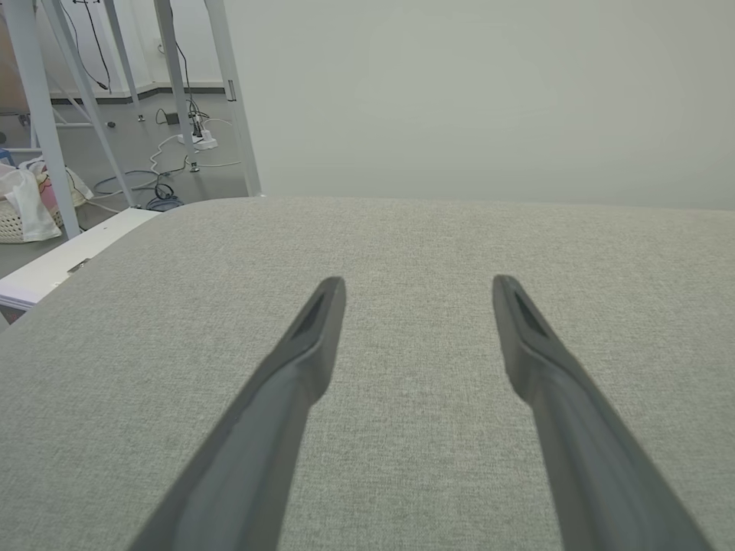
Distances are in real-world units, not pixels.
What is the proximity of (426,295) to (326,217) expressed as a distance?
0.18 meters

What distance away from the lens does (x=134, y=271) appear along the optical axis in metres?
0.37

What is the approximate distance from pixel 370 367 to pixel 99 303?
0.802 ft

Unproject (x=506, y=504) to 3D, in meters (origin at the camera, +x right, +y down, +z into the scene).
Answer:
(0.069, 0.115, 0.182)

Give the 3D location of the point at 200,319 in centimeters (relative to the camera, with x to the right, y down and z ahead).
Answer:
(-12.7, 3.3, 29.9)

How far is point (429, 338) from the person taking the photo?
0.869 feet

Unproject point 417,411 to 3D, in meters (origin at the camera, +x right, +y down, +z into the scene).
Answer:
(0.030, 0.081, 0.223)

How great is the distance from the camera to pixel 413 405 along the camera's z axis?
226 millimetres

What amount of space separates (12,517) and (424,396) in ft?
0.72

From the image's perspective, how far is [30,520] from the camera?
0.19 meters

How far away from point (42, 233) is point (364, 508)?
135.7cm

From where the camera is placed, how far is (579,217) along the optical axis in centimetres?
41.0

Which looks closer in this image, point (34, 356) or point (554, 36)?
point (34, 356)

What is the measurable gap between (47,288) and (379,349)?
2.291ft

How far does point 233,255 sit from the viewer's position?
0.37 metres

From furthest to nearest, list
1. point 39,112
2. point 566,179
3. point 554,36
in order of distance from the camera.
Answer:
point 39,112
point 566,179
point 554,36

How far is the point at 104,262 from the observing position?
39.7cm

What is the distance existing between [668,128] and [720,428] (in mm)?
589

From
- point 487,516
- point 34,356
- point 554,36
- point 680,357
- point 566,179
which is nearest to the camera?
point 487,516

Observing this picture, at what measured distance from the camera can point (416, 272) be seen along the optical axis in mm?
327

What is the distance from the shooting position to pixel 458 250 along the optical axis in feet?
1.15

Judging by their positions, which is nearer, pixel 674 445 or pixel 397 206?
pixel 674 445

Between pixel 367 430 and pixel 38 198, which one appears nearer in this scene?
pixel 367 430
